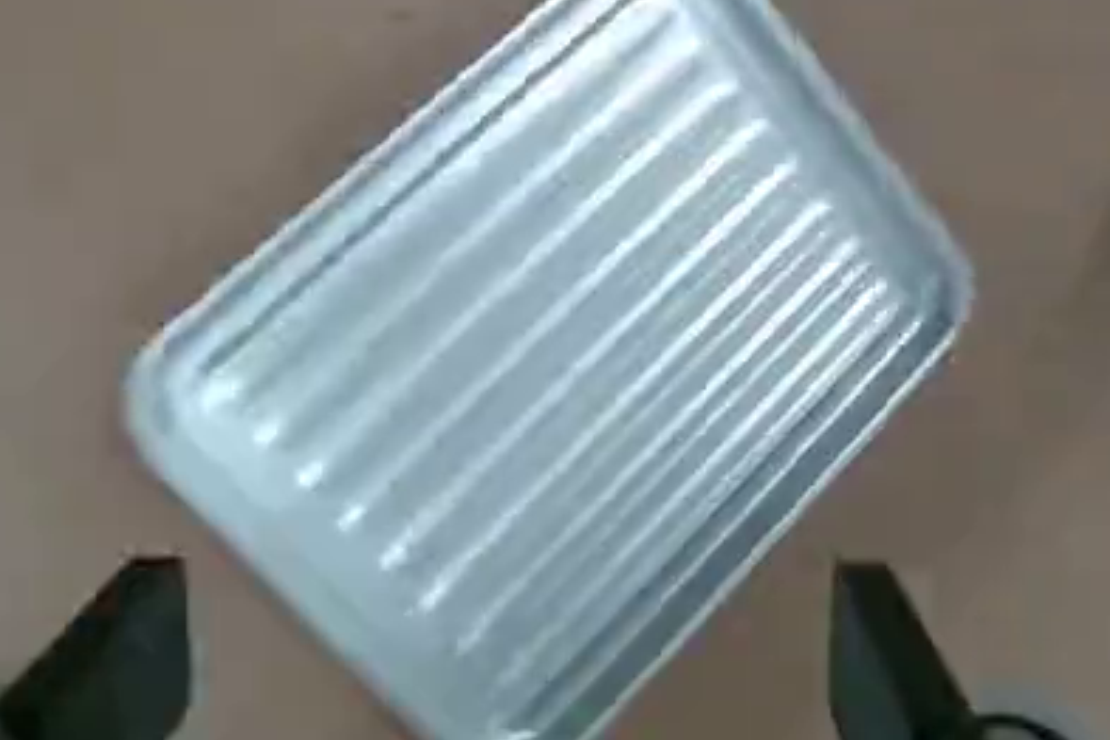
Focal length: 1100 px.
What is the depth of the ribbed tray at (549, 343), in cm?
38.5
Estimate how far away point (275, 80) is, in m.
0.361
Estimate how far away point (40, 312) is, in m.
0.338
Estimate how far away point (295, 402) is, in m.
0.352
